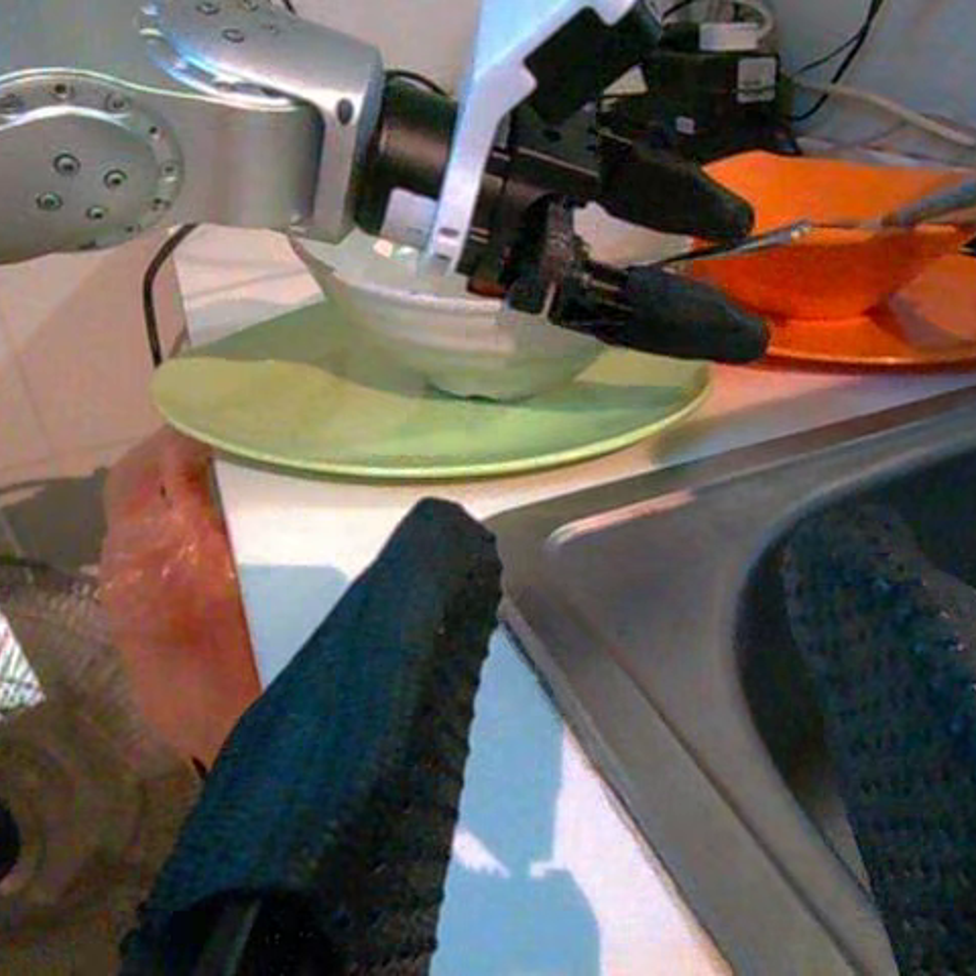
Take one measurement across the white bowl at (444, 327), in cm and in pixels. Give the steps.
Real size ≈ 10.9 cm
Edge pixels: (300, 257), (558, 383)
Size in pixels = √((558 - 300)² + (383 - 257)²) = 287 px
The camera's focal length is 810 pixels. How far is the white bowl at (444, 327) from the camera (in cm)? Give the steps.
Depth = focal length · real size / size in pixels = 810 · 10.9 / 287 = 30.8 cm
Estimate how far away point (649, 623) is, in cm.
23.9
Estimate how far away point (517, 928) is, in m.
0.16
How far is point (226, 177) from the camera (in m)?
0.23
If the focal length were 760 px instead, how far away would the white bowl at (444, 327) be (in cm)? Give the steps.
Depth = focal length · real size / size in pixels = 760 · 10.9 / 287 = 28.9 cm
